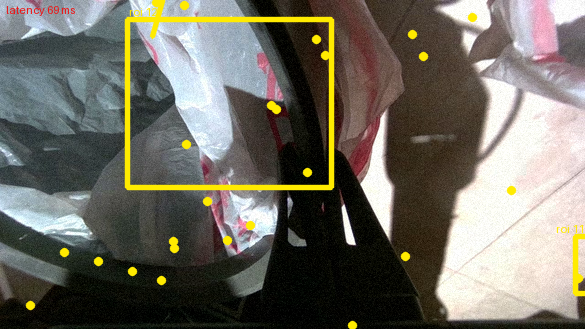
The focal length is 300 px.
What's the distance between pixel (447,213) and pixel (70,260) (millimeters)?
457 millimetres
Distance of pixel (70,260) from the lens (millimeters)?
185 millimetres
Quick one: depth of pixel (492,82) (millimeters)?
333 millimetres
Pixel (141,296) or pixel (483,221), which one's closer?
pixel (141,296)
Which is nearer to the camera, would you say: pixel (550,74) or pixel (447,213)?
pixel (550,74)
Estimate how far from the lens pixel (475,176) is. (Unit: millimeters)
403 millimetres
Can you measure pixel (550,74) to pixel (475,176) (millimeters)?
208 millimetres
